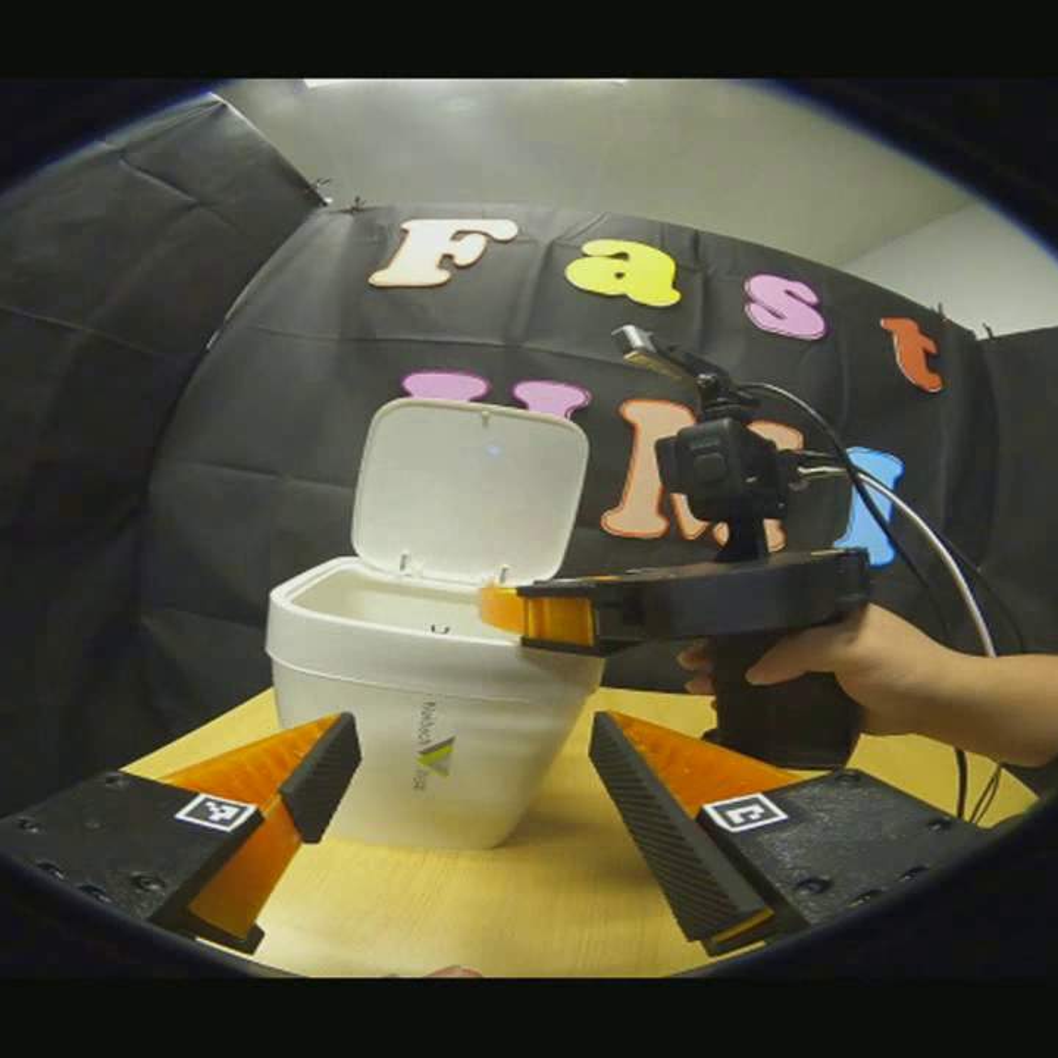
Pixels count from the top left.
Input: Relative to the white bin seen at (465, 703), is the white lid farther from or closer to the camera?
Output: Farther.
Input: With the gripper fingers opening to 0.08 metres, is the white lid narrow enough to fit between them? True or false?
Output: False.
Input: If someone slid the white bin seen at (465, 703) over to the white lid, would it travel up or down in the frame?
Output: Up.
